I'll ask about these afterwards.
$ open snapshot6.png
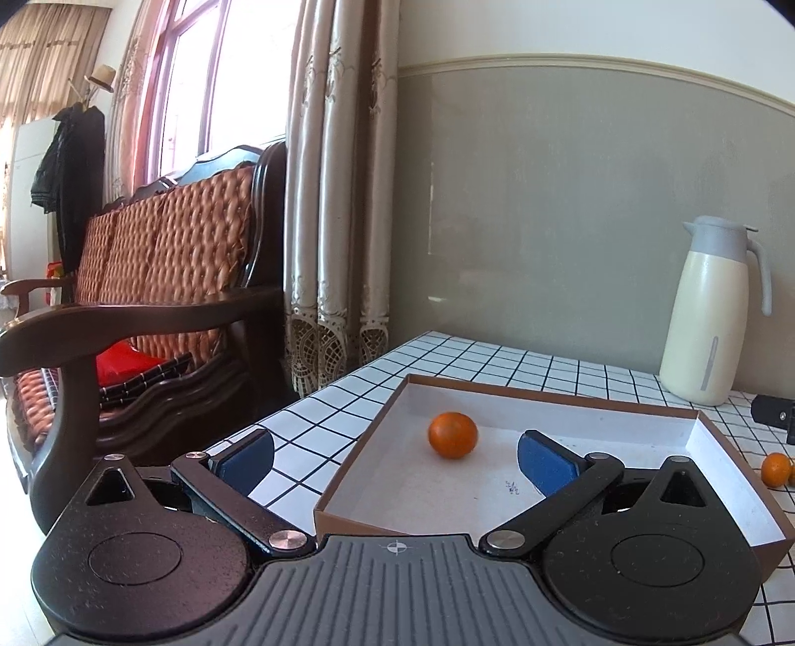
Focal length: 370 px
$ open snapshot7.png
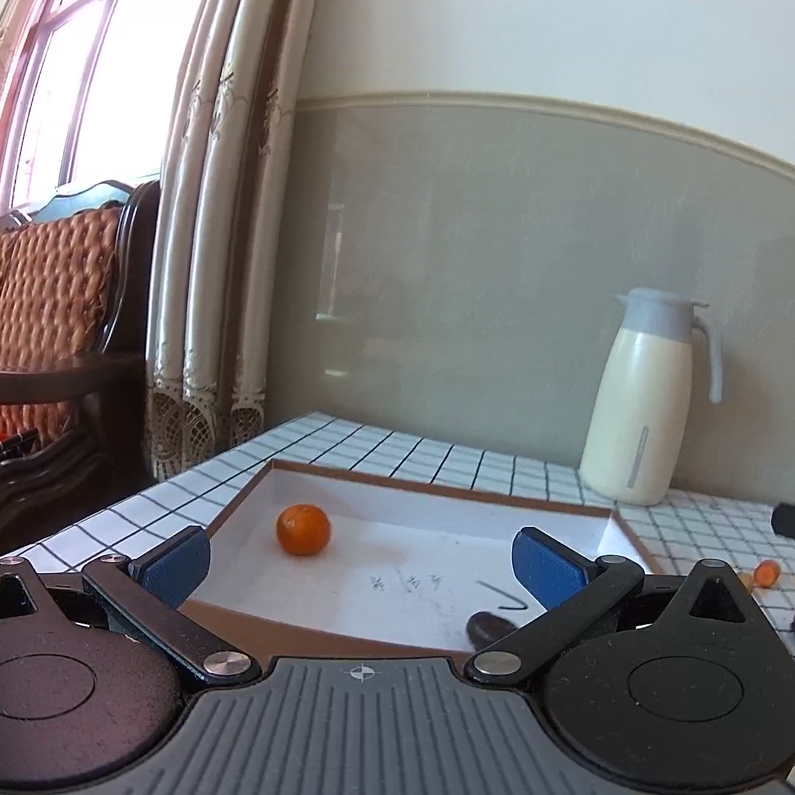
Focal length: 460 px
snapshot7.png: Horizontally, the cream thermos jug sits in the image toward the right.
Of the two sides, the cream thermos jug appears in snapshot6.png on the right.
